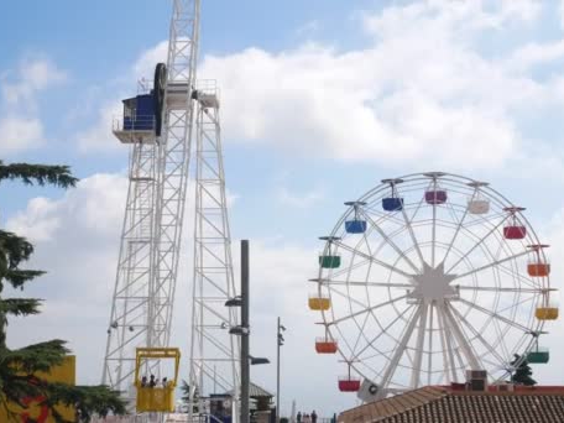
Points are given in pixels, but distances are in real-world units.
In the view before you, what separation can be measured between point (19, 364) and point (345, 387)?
77.3ft

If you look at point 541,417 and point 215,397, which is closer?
point 541,417

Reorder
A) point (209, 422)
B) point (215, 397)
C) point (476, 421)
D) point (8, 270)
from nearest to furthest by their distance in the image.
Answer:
1. point (8, 270)
2. point (476, 421)
3. point (209, 422)
4. point (215, 397)

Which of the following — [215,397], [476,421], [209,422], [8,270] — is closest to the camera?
[8,270]

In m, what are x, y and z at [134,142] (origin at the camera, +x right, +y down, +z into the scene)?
(-6.97, -3.24, 55.48)

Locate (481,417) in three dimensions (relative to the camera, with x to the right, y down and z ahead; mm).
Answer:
(6356, 6553, 37393)

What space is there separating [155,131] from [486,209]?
15721 mm

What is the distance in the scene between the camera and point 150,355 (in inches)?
1489

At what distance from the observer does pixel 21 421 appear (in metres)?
31.6

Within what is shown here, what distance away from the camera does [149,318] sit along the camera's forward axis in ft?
165

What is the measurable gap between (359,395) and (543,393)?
830cm

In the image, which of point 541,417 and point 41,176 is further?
point 541,417

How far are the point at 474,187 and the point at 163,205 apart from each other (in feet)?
45.9

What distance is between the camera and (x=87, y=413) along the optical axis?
79.6 feet

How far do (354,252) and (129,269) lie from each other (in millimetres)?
10949

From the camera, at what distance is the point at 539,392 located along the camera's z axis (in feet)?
132

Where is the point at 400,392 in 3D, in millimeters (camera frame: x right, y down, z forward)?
(4556, 6989, 45334)

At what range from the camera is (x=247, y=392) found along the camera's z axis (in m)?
18.7

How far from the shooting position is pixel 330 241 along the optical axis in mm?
47465

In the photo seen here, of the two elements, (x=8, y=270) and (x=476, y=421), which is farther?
(x=476, y=421)

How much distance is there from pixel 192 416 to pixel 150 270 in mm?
9913

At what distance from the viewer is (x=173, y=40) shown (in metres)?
53.8

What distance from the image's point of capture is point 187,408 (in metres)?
48.0
